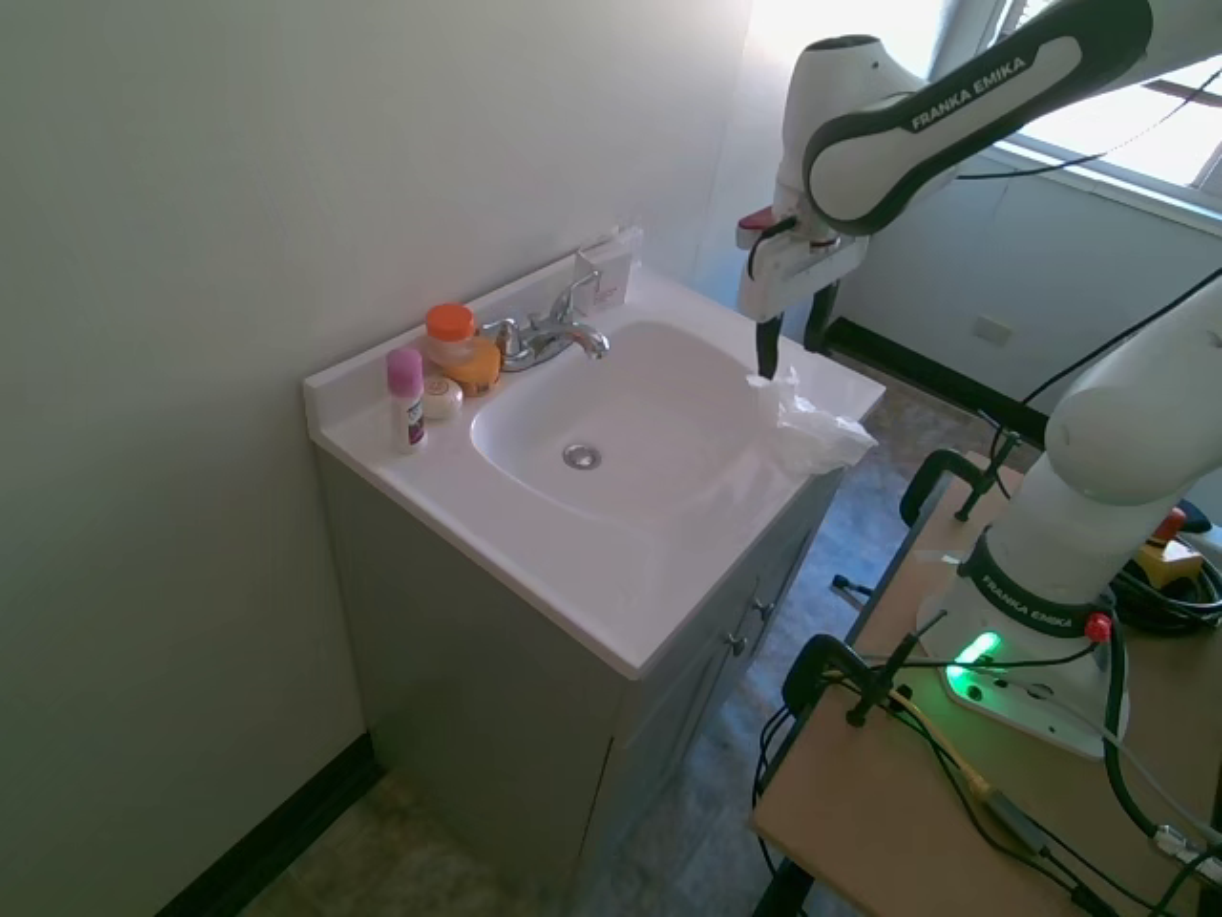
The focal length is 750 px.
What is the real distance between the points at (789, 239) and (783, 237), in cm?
1.0
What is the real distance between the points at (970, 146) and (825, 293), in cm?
32.0
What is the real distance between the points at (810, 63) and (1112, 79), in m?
0.260
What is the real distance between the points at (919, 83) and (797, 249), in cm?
18.0
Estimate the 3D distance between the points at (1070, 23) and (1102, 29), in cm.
2.0
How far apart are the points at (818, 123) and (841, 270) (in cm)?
19.9
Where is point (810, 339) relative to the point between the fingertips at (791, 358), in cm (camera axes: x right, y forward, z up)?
2.7, 1.5, 2.6
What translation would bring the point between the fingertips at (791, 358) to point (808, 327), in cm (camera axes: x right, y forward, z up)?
2.3, 0.9, 3.9
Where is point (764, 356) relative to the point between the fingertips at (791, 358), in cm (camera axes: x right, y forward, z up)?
-4.1, -4.1, -0.3
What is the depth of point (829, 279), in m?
0.858
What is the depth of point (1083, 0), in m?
0.500
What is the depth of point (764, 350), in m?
0.873
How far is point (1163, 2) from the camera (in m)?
0.489
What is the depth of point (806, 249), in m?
0.793
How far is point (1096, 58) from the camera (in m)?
0.505
